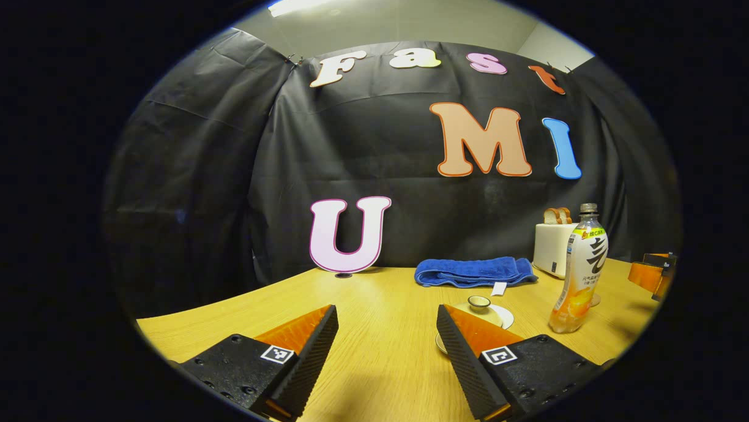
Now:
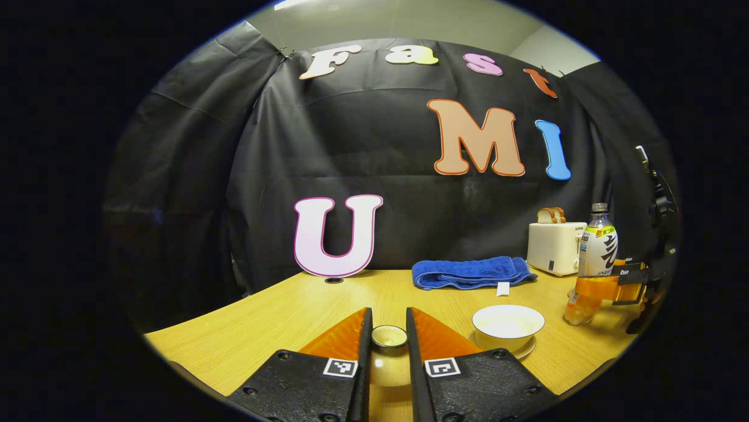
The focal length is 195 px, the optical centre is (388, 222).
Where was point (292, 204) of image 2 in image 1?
[309, 206]
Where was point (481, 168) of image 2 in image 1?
[485, 169]
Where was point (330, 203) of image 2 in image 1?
[342, 204]
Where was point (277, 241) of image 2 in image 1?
[295, 239]
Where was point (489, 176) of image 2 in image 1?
[494, 177]
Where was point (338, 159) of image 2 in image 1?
[349, 163]
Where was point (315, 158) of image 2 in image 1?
[328, 163]
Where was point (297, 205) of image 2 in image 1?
[312, 206]
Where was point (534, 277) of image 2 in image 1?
[534, 279]
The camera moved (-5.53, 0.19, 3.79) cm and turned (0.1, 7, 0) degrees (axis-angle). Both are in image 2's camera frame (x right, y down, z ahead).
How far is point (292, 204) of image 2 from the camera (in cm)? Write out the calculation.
Same point in image 1: (309, 206)
Lens distortion: too large to triangulate
Depth by eye ≈ 61.5 cm
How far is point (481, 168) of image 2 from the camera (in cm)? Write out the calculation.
Same point in image 1: (485, 169)
Lens distortion: too large to triangulate
Depth by eye ≈ 58.6 cm
